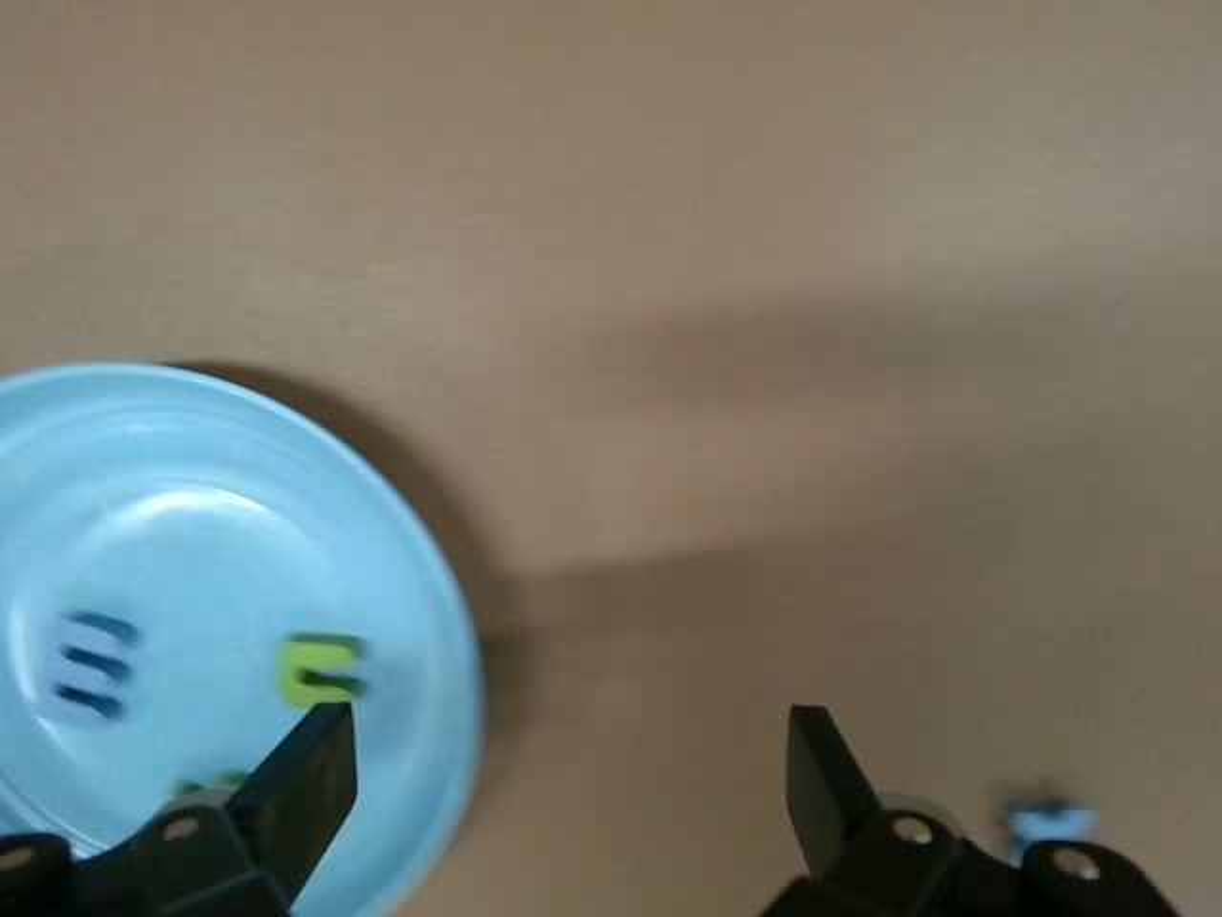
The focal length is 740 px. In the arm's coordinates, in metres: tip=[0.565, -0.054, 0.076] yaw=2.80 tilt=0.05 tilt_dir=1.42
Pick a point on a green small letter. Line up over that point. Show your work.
Green small letter: pixel (323, 669)
Going straight down, the gripper lands at: (583, 620)
Gap right in the image ≈ -0.085 m
Gap up in the image ≈ -0.012 m
Image right, in the arm's axes = (cos(yaw), sin(yaw)) = (cos(2.80), sin(2.80)) = (-0.942, 0.335)
Image up, in the arm's axes = (-sin(yaw), cos(yaw)) = (-0.335, -0.942)
Move = gap right × image right + gap up × image up = -0.085 × (-0.942, 0.335) + (-0.012) × (-0.335, -0.942) = (0.084, -0.017) m
New position = tip + move = (0.565, -0.054) + (0.084, -0.017) = (0.649, -0.071) m
Length of the move = √(0.084² + (-0.017)²) = 0.086 m
Lined up before moving (within 0.02 m)? 0.086 ≥ 0.02, so no
